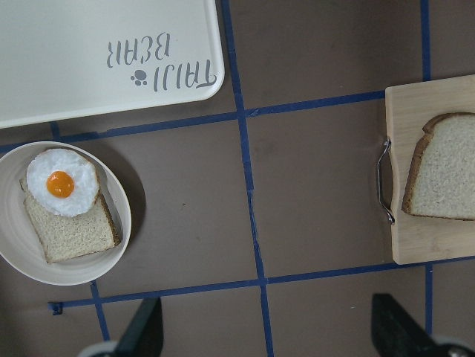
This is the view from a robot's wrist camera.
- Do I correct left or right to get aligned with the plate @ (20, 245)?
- Left
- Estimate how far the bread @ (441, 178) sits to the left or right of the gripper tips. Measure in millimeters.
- 245 millimeters right
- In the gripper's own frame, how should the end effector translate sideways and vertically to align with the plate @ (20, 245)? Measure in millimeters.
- 316 millimeters left, 70 millimeters down
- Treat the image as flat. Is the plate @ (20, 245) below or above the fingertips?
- Above
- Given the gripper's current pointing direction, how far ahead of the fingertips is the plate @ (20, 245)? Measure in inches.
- Approx. 12.2 inches
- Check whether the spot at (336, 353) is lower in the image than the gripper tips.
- Yes
